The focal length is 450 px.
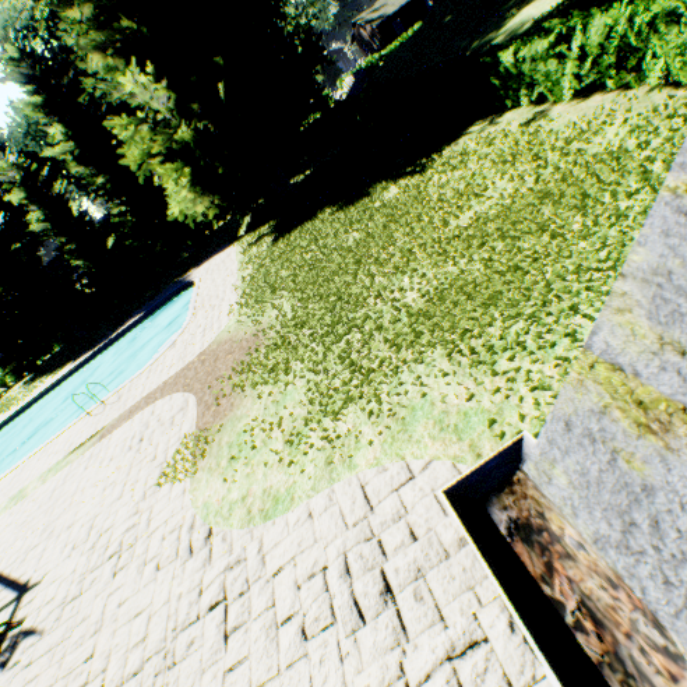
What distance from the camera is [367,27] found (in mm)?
58566

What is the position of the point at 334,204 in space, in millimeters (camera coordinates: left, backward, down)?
(404, -18315, -5787)

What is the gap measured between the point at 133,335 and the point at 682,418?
28.2m

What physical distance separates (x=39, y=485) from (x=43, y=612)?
22.0 feet

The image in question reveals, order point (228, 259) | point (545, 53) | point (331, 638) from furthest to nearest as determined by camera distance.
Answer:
1. point (228, 259)
2. point (545, 53)
3. point (331, 638)

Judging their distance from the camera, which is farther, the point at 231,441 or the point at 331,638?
the point at 231,441

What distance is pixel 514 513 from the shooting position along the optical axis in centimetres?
116

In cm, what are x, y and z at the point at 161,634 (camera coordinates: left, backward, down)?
(253, -626, 401)

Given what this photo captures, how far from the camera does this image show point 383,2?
2310 inches

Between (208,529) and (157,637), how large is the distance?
5.04 ft

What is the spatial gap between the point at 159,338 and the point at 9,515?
1405cm

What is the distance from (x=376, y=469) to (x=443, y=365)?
1955mm

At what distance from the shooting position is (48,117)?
87.0 ft

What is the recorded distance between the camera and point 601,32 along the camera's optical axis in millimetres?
9524

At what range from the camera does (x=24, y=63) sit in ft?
84.8

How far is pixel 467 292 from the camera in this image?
8000mm

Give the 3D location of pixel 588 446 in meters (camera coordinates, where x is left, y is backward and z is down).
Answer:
(-0.45, -0.85, 0.19)

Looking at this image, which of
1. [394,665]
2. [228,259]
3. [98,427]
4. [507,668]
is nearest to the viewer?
[507,668]

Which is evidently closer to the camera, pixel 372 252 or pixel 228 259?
pixel 372 252

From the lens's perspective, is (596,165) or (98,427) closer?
(596,165)

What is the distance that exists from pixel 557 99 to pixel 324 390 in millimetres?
10927

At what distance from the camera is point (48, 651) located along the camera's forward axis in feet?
24.4

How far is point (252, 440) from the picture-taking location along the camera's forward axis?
850 centimetres
